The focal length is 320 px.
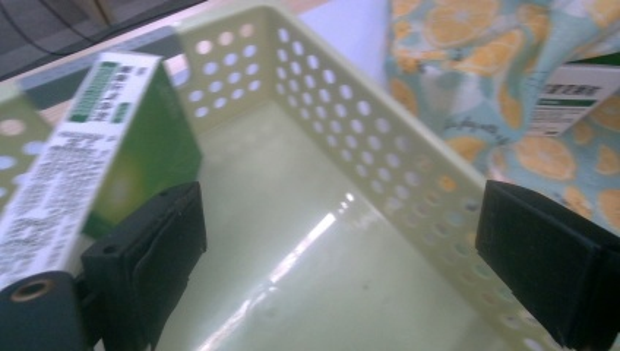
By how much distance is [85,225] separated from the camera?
0.353 ft

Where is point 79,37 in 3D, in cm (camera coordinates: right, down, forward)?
(-86.4, -51.8, 117.8)

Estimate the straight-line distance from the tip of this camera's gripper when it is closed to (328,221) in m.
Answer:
0.10

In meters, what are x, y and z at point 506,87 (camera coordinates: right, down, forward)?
(0.108, -0.049, 0.174)

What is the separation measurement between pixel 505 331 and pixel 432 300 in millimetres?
41

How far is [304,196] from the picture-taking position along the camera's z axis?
0.723 ft

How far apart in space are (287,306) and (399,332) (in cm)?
6.7

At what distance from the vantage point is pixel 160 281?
6.8cm

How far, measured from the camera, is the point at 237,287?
0.618ft

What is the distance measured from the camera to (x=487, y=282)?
0.559 ft

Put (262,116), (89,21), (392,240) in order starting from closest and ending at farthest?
1. (392,240)
2. (262,116)
3. (89,21)

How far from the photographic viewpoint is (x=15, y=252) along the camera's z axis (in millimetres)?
100

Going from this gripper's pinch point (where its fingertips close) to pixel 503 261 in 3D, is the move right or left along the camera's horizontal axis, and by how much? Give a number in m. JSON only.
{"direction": "right", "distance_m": 0.041}

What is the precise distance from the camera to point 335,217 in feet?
0.70

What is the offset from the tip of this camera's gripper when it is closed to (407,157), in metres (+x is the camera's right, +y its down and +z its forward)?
(0.042, -0.017, 0.056)

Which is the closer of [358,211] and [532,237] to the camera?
[532,237]

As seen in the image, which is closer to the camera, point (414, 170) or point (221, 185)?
point (414, 170)

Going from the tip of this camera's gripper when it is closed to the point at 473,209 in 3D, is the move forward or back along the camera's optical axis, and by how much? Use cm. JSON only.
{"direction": "forward", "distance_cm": 3.8}

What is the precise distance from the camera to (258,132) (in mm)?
242

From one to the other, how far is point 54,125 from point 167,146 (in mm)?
62

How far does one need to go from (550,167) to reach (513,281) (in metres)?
0.23

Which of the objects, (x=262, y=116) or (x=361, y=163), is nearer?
(x=361, y=163)

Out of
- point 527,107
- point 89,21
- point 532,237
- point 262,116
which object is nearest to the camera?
point 532,237

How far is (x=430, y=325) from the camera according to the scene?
0.19 meters

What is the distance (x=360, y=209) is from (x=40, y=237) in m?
0.17

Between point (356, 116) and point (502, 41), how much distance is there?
0.301 ft

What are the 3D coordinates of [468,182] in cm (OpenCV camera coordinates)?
(7.3, 0.3, 14.6)
